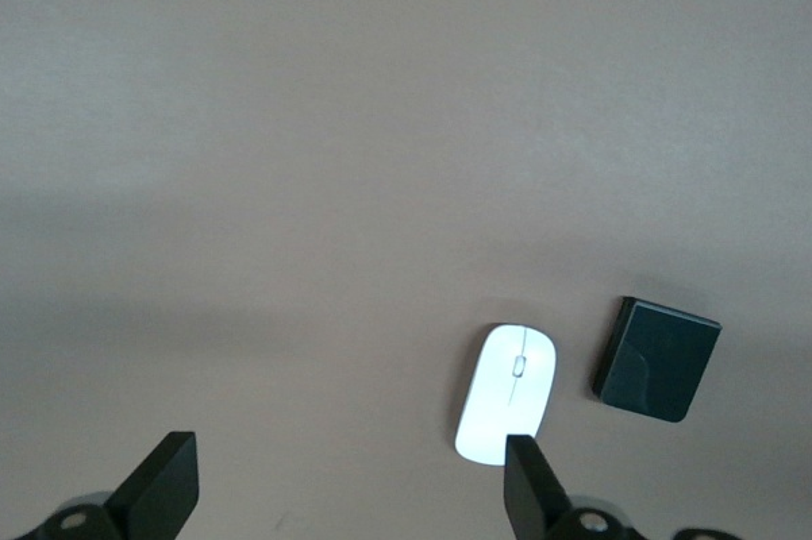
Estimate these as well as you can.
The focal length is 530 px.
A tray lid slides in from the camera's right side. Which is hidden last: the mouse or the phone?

The mouse

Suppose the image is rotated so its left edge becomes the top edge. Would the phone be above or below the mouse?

Below

